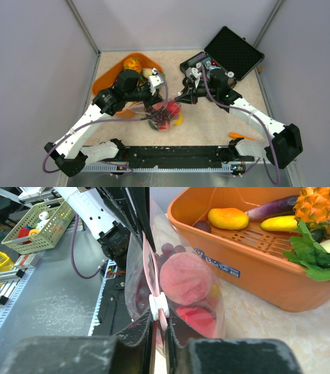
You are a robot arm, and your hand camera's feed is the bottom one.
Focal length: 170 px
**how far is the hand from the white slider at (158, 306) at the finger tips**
3.2 centimetres

